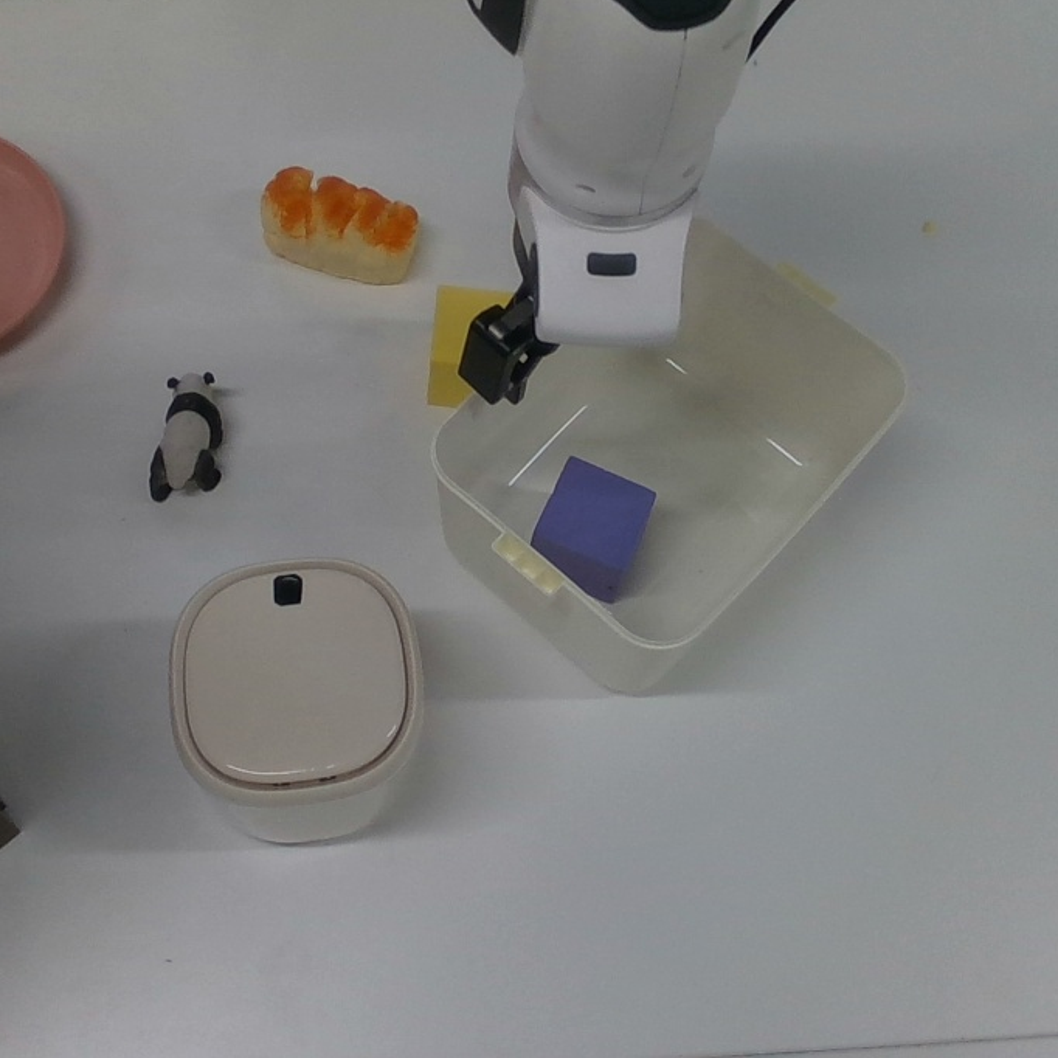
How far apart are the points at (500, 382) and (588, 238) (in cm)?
14.5
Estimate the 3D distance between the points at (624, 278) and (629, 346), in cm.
3.0
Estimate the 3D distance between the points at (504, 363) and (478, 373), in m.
0.036
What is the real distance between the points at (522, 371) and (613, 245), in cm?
14.6
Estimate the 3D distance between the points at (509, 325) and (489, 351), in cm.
1.7
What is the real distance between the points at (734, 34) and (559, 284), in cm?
14.0
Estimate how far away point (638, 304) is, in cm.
60.5
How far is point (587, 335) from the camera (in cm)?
60.6
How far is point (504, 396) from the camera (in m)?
0.788
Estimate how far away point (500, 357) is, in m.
0.706
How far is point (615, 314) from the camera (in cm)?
60.4
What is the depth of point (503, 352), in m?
0.702
